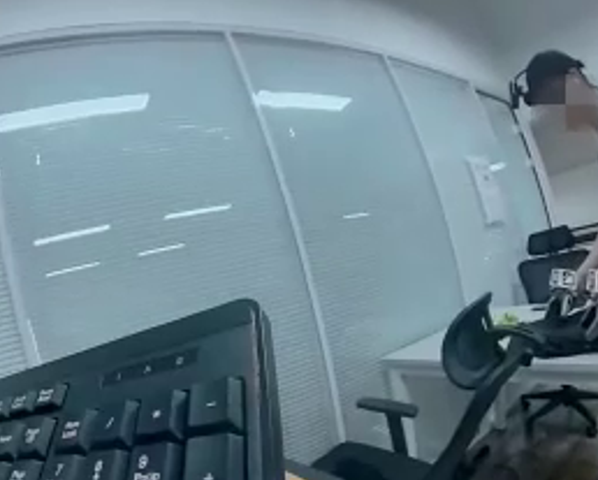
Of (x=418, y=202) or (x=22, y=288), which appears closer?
(x=22, y=288)

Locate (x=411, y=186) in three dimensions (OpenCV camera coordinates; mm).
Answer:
(409, -197, 1370)

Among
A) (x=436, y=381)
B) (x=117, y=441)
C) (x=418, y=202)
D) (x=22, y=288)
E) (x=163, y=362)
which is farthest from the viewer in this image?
(x=418, y=202)

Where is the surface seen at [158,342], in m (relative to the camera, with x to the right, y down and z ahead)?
(-0.046, 0.034, 0.109)

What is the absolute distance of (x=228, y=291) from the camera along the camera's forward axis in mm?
921

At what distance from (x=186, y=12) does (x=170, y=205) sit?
2.220ft

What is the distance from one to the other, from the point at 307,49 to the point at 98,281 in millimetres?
1066

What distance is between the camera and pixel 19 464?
0.07 metres

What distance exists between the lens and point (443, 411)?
0.99 m

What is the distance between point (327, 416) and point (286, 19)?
1.33 meters

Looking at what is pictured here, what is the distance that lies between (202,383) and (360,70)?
1.49 meters

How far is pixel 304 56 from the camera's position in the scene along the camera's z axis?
126.4cm

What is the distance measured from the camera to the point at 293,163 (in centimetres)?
110.6

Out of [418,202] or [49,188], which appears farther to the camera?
[418,202]

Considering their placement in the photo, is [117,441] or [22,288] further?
[22,288]

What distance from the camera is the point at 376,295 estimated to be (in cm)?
115.5

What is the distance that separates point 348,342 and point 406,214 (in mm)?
520

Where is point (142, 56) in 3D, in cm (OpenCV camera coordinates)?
(-42.4, -58.0, 98.1)

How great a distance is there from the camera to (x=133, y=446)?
82 mm

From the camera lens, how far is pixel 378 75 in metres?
1.44

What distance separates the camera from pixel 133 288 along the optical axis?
845 mm

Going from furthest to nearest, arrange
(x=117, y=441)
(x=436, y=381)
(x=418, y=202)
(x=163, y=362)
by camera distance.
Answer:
(x=418, y=202), (x=436, y=381), (x=163, y=362), (x=117, y=441)

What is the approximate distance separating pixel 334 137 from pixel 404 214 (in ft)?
1.16
